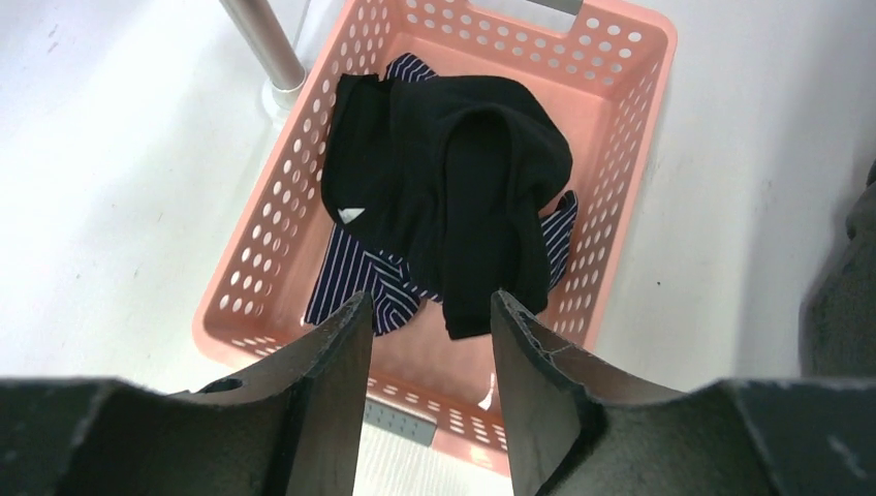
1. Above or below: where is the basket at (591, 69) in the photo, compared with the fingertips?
Above
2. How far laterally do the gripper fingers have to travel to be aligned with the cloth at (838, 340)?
Right: 9.7 in
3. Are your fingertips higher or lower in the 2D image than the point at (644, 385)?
Higher
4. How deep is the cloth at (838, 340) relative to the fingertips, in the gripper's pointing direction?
1.8 in
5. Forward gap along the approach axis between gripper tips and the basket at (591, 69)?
9.4 in
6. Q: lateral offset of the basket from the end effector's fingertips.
Right: 4.7 in
